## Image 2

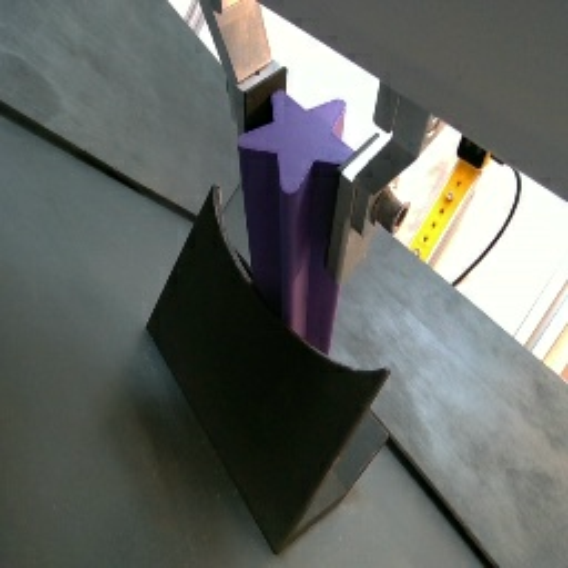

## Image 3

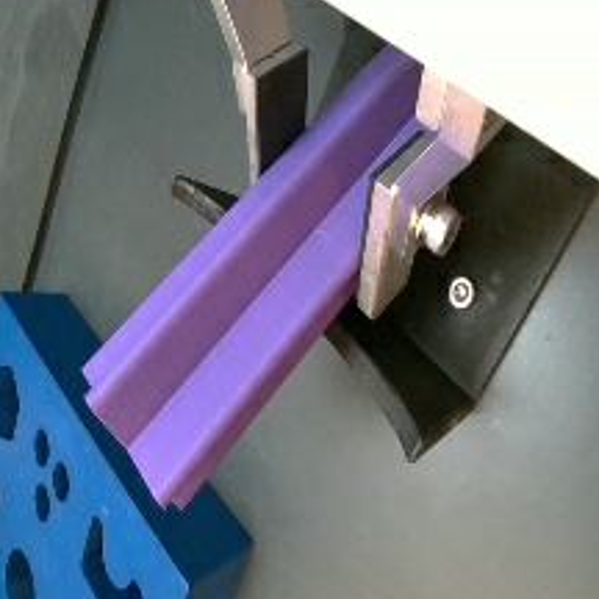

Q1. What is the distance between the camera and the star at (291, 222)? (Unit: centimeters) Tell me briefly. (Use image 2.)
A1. Maybe 11.6 cm.

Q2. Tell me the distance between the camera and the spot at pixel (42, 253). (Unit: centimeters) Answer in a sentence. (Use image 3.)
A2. I'd say 37.0 cm.

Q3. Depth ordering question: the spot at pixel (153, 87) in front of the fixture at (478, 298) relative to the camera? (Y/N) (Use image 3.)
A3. N.

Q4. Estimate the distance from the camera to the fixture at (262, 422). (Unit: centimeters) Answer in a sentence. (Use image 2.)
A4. I'd say 15.6 cm.

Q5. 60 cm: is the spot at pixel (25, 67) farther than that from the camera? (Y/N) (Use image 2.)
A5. N.

